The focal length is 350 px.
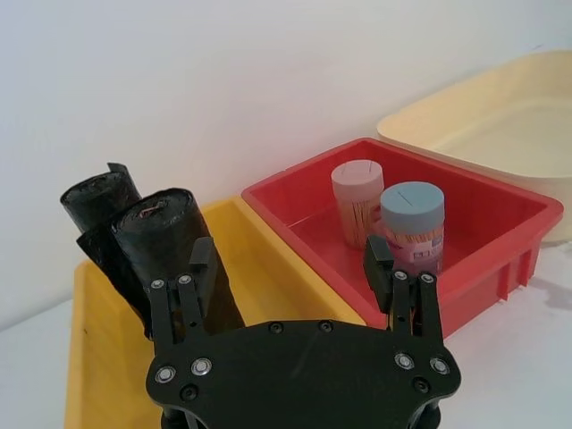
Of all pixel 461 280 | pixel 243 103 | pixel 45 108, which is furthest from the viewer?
pixel 243 103

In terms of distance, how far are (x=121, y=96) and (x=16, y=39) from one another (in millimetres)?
93

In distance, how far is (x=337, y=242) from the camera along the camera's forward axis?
16.54 inches

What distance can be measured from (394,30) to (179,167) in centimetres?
36.9

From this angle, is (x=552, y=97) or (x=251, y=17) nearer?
(x=251, y=17)

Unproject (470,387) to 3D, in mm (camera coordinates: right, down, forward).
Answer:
(134, 124, 252)

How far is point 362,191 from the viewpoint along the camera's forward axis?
34.7 centimetres

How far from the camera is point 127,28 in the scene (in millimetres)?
342

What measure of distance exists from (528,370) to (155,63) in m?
0.433

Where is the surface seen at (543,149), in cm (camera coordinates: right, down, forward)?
(38.0, -9.7, 51.1)

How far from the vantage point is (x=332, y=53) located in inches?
18.45

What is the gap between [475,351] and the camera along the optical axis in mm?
276

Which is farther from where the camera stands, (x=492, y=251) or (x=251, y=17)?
(x=251, y=17)

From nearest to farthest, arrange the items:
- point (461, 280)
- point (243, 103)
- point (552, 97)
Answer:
point (461, 280)
point (243, 103)
point (552, 97)

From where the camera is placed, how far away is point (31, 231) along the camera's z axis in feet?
1.276

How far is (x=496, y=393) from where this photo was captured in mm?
247

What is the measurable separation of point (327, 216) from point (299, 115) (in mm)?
140

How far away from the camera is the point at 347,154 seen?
47.8cm

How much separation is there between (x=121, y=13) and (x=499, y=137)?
22.00 inches

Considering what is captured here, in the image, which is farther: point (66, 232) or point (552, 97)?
point (552, 97)

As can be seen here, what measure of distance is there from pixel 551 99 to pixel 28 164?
0.788m

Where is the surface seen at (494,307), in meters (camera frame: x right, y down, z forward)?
(0.185, 0.080, 0.308)

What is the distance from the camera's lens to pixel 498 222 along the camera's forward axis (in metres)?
0.329
